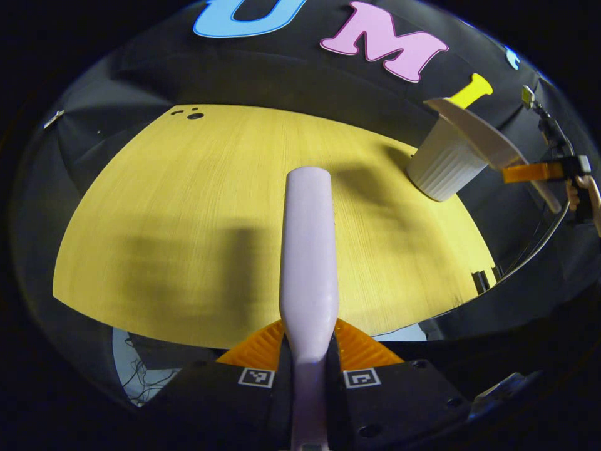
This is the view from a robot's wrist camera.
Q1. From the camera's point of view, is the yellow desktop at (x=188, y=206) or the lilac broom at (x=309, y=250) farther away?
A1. I think the yellow desktop.

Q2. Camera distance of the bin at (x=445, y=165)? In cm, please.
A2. 41.9cm or so.

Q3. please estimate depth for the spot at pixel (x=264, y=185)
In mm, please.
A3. I'd estimate 358mm.

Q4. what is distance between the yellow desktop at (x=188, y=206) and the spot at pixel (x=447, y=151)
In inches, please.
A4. Roughly 24.1in.

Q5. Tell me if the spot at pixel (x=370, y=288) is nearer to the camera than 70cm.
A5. yep

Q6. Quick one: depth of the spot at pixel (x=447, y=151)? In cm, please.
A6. About 39.4cm from the camera.

